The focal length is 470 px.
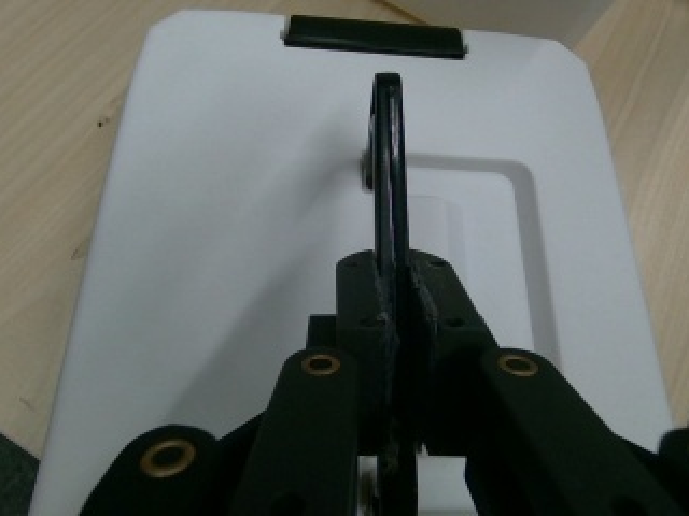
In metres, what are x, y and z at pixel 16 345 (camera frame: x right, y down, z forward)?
(-0.125, 0.033, 0.178)

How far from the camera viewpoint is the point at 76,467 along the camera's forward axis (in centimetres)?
10.0

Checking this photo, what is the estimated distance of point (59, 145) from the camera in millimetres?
205

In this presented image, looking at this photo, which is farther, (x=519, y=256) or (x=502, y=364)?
(x=519, y=256)

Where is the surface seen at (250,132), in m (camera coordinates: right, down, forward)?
(-0.031, -0.042, 0.156)

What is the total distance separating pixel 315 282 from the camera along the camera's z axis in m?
0.136

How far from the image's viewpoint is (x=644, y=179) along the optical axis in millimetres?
231

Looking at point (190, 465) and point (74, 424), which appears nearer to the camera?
point (190, 465)

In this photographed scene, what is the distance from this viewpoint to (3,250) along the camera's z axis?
0.189 metres

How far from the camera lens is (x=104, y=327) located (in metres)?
0.116

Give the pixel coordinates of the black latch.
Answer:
(373, 35)

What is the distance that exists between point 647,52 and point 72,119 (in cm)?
30.0

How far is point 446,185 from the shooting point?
16.3 centimetres

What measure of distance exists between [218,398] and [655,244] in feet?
0.697

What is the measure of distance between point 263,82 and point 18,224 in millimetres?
120

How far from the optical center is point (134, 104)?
15.5 cm

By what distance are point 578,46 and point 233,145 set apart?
209 mm

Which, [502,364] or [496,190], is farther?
[496,190]
